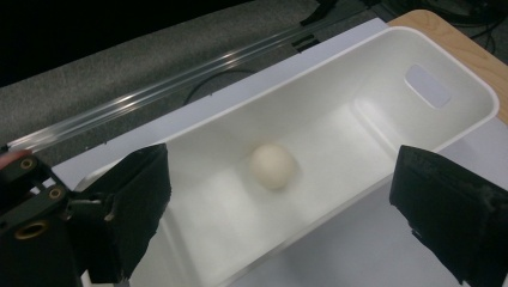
Before the grasp: does the white ball fit within a 0.8 inches grip aperture?

No

